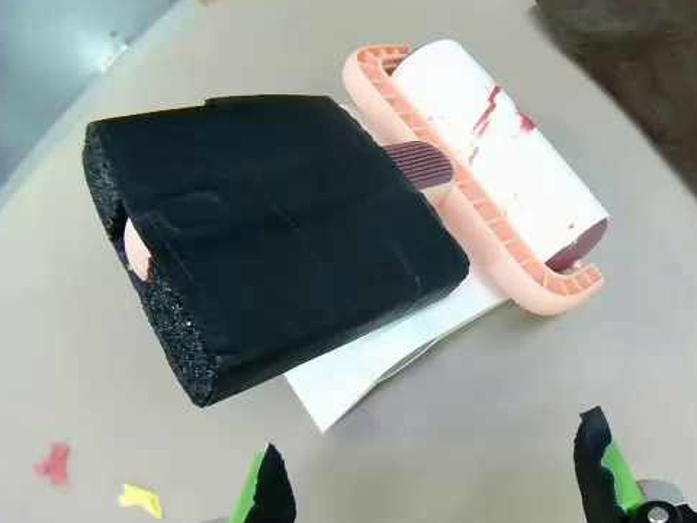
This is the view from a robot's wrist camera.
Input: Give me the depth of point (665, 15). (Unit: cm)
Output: 22.8 centimeters
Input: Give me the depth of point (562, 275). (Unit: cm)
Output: 17.9 centimeters
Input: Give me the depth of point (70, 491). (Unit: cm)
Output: 27.0 centimeters
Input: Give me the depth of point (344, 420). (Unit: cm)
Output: 24.0 centimeters
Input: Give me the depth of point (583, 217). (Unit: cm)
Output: 17.8 centimeters
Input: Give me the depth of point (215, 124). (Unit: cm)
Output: 13.4 centimeters
